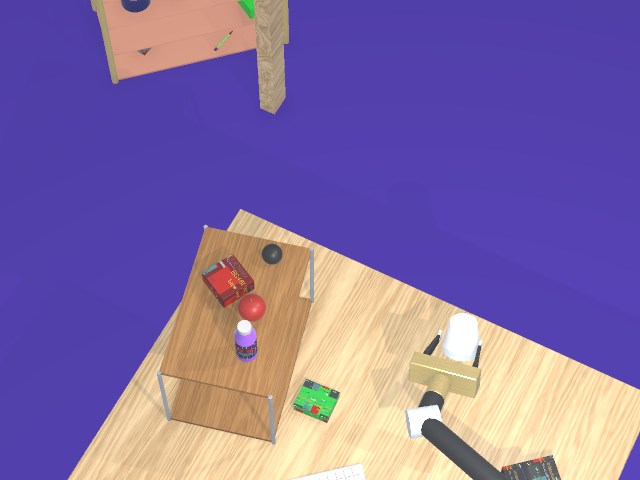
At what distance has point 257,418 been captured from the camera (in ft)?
11.35

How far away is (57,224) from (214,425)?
1.44 m

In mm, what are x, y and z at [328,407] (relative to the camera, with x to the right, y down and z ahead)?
(20, 386, 3455)

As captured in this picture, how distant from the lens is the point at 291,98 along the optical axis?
4923 mm

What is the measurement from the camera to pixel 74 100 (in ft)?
16.14

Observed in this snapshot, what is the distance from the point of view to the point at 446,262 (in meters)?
4.62

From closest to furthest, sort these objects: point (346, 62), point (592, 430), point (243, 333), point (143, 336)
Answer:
point (243, 333), point (592, 430), point (143, 336), point (346, 62)

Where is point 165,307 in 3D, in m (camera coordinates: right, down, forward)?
(-0.468, 0.205, 4.540)

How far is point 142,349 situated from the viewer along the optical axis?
4.47 m

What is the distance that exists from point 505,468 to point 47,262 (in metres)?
1.85

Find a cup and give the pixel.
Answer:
[461, 338]

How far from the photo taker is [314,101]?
16.132ft

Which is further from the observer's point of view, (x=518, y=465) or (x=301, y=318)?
(x=301, y=318)

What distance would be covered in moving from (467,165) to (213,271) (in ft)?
5.44

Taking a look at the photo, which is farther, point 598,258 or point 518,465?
point 598,258

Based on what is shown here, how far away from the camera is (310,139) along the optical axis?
4.84m

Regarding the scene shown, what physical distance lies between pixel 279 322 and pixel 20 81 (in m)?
2.01

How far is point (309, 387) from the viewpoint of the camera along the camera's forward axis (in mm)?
3480

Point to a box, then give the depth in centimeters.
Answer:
[316, 400], 346.4 centimeters
